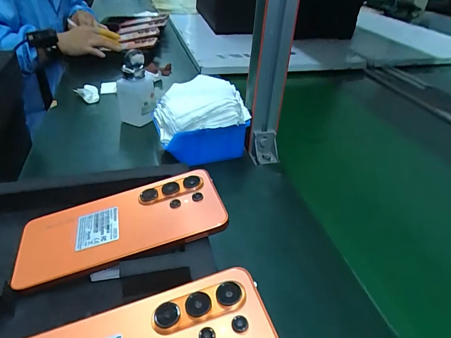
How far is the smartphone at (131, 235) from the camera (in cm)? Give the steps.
Edges: (15, 260), (220, 197)
Physical size across the view ≈ 17.8 cm
Size in pixels = sqrt((220 - 15)^2 + (260 - 197)^2) = 214 px
Focal length ≈ 340 px
Distance from the camera = focal length * physical size / size in pixels = 340 * 17.8 / 214 = 28.3 cm
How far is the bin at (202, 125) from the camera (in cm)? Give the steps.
Edges: (153, 120), (250, 120)
Physical size across the view ≈ 14.9 cm
Size in pixels = 250 - 153 = 97 px
Distance from the camera = focal length * physical size / size in pixels = 340 * 14.9 / 97 = 52.2 cm
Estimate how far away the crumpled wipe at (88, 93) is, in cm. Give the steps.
Edges: (73, 91), (98, 91)
Physical size across the view ≈ 5.5 cm
Size in pixels = 98 - 73 = 25 px
Distance from the camera = focal length * physical size / size in pixels = 340 * 5.5 / 25 = 74.8 cm
